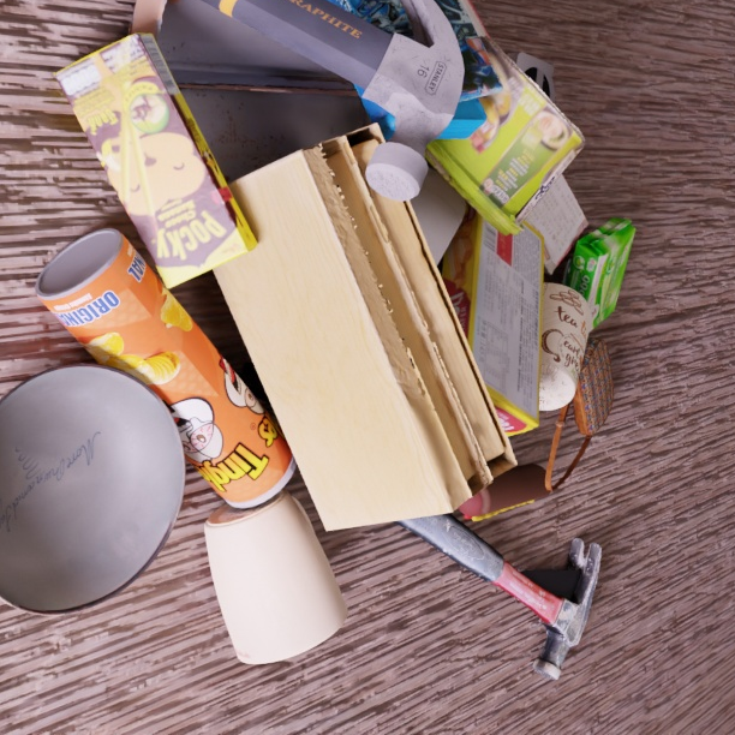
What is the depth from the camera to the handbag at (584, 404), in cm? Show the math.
Opposite edges: (608, 350), (547, 490)
Actual size across the view ≈ 14.9 cm
Size in the image = √((608 - 547)² + (490 - 350)²) = 153 px
Focal length ≈ 1100 px
Distance = focal length · actual size / size in the image = 1100 · 14.9 / 153 = 107.1 cm
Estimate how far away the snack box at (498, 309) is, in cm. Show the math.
Opposite edges: (523, 228), (516, 434)
Actual size across the view ≈ 17.4 cm
Size in the image = √((523 - 516)² + (434 - 228)²) = 206 px
Distance = focal length · actual size / size in the image = 1100 · 17.4 / 206 = 92.9 cm
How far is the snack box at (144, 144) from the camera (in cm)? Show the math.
Opposite edges: (102, 46), (215, 268)
Actual size across the view ≈ 15.6 cm
Size in the image = √((215 - 102)² + (268 - 46)²) = 249 px
Distance = focal length · actual size / size in the image = 1100 · 15.6 / 249 = 68.9 cm
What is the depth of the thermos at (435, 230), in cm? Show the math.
Opposite edges: (254, 392), (453, 193)
Actual size across the view ≈ 21.8 cm
Size in the image = √((453 - 254)² + (392 - 193)²) = 281 px
Distance = focal length · actual size / size in the image = 1100 · 21.8 / 281 = 85.3 cm
